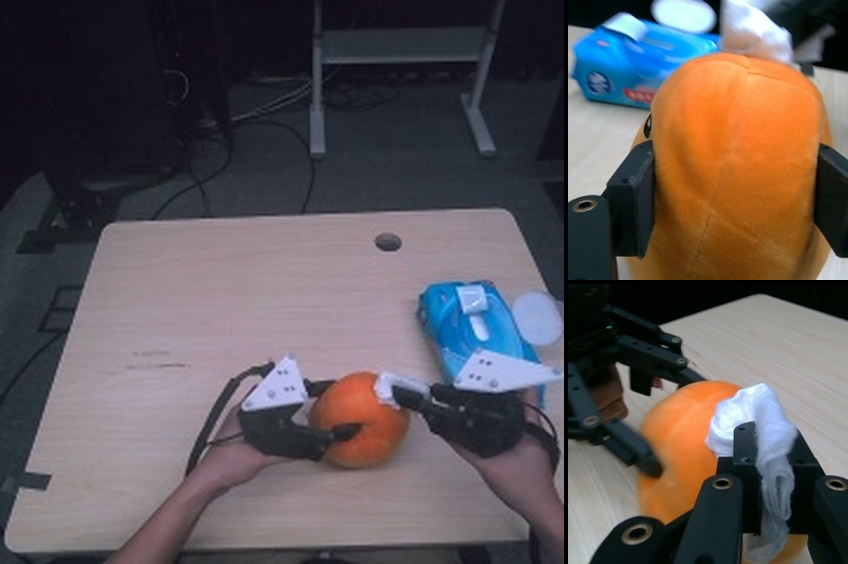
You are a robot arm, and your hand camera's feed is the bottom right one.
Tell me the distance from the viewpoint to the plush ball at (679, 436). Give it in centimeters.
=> 10.8cm.
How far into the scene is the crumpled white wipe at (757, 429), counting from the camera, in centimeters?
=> 9.0cm.
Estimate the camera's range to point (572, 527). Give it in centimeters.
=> 25.0cm.
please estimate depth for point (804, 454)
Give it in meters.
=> 0.077m.
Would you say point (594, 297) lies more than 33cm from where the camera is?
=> No.
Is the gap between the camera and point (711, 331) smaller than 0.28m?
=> No.
